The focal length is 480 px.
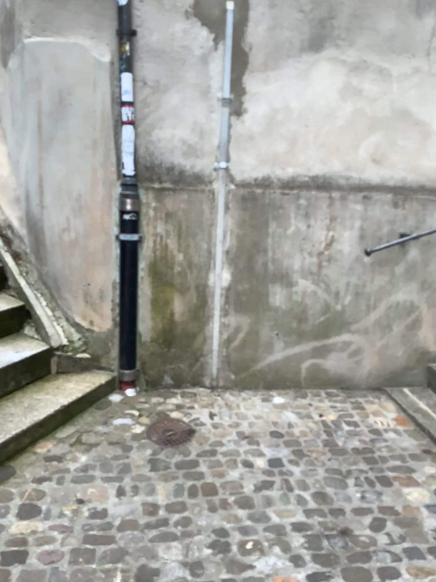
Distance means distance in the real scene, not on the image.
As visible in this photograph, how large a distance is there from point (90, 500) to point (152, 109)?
2.13 m

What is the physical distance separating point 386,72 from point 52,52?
2.01m

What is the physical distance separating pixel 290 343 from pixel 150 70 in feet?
6.18

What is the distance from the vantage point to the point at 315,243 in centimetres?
304

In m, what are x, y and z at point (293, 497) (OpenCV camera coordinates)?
(0.34, 0.97, 2.16)

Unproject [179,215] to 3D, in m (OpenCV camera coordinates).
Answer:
(-0.23, -0.42, 2.91)

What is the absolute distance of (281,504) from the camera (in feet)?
6.95

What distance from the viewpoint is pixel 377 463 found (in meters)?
2.44

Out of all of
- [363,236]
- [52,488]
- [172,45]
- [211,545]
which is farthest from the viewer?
[363,236]

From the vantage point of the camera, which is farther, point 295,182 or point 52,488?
point 295,182

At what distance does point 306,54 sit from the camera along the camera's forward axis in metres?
2.88

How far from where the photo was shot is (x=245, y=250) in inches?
117

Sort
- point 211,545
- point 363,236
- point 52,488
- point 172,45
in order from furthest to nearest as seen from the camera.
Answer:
point 363,236 > point 172,45 > point 52,488 > point 211,545

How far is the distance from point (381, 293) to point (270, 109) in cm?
138

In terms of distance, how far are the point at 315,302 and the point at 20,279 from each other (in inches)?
75.8

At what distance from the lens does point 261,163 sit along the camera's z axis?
2.94 meters

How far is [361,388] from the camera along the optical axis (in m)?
3.21

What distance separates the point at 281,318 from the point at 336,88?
146cm

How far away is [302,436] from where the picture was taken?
2.63 metres

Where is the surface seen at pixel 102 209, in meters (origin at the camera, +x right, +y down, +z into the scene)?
(-0.69, -0.45, 2.85)

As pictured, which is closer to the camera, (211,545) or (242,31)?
(211,545)

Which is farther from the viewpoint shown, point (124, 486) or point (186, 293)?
point (186, 293)

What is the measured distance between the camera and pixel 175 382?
10.0ft
